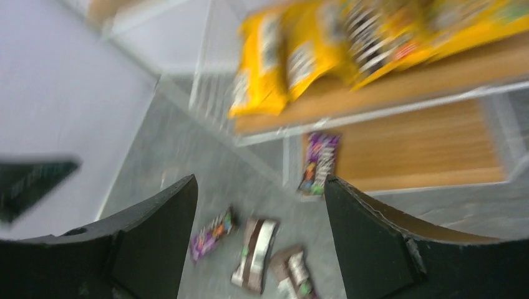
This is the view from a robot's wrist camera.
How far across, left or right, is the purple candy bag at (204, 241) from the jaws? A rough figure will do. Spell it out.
one hundred ten millimetres to the left
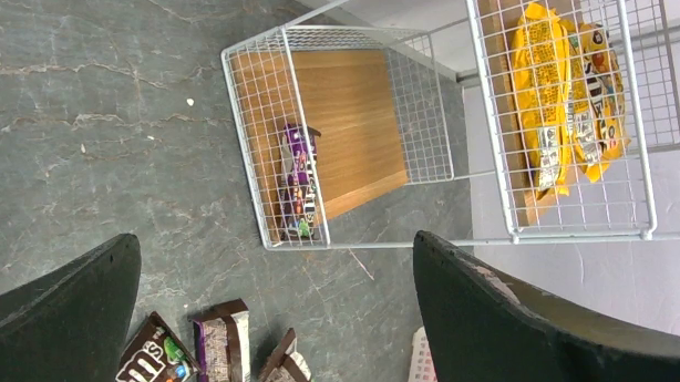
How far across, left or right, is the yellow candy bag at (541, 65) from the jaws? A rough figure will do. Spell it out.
one hundred sixty-two millimetres to the right
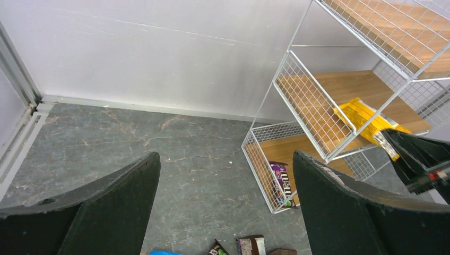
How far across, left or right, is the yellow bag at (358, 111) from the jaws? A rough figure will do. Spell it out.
two hundred twenty-five millimetres to the right
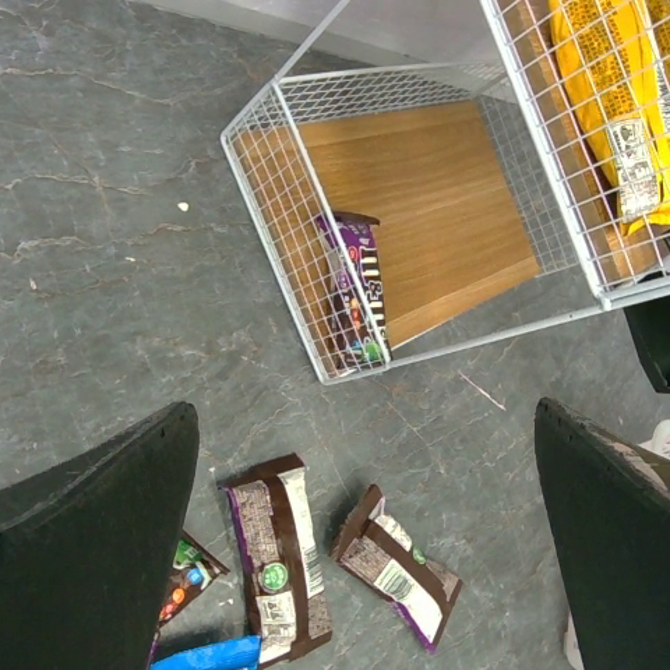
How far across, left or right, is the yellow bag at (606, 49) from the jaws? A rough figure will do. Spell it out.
one hundred three millimetres to the right
